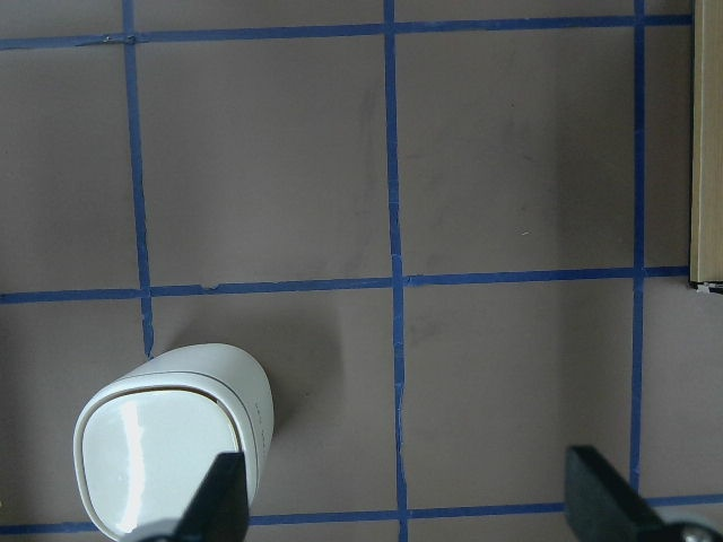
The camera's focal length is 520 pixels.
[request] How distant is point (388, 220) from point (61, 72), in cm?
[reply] 33.3 cm
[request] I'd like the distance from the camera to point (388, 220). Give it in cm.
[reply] 50.2 cm
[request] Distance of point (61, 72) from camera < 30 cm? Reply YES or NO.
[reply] NO
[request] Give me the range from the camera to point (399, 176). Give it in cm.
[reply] 49.8 cm
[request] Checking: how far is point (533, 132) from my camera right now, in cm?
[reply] 49.6 cm
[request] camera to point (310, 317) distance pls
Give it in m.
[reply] 0.511 m
